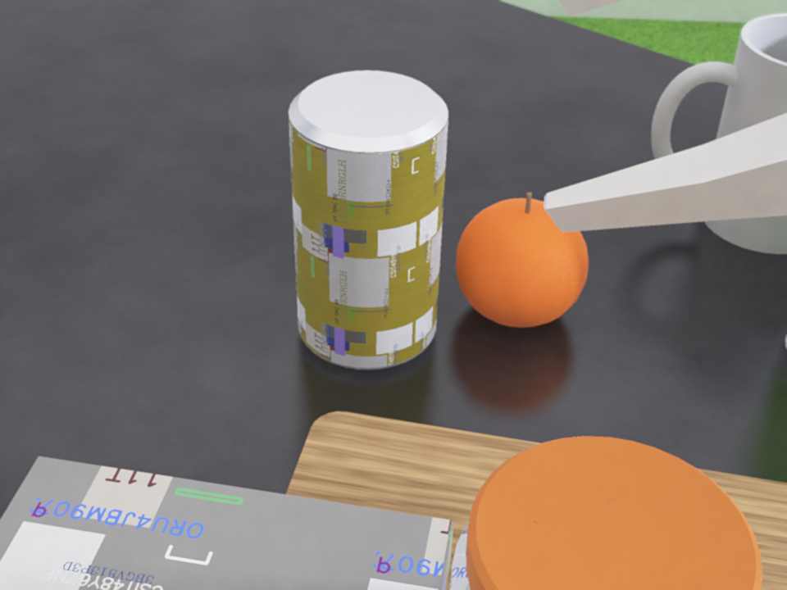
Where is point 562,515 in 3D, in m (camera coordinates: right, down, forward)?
(0.046, 0.060, 0.292)

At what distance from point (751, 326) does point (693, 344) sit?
0.035m

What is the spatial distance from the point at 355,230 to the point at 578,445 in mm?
163

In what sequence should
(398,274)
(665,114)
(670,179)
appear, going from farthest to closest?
(665,114), (398,274), (670,179)

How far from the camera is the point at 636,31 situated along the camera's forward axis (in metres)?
2.655

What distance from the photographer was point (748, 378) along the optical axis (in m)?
0.496

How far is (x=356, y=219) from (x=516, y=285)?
0.089 metres

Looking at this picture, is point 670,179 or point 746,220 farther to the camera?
point 746,220

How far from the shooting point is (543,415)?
0.475m

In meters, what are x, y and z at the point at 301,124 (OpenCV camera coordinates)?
(-0.037, -0.069, 0.432)

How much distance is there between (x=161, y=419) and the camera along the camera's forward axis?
0.468 meters

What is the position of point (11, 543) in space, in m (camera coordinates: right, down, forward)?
(-0.137, 0.089, 0.384)

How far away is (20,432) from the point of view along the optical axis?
18.12 inches

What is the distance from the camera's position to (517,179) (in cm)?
62.9

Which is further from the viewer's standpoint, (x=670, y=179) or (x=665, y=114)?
(x=665, y=114)

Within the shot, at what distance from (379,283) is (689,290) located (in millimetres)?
179

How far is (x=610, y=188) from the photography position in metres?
0.288

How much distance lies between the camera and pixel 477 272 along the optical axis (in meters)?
0.494

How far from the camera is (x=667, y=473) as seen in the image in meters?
0.305

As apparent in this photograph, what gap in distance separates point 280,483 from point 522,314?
137 mm

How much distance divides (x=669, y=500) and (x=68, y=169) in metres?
0.444

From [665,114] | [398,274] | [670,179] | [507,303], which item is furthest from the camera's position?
[665,114]

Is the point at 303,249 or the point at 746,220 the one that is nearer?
the point at 303,249
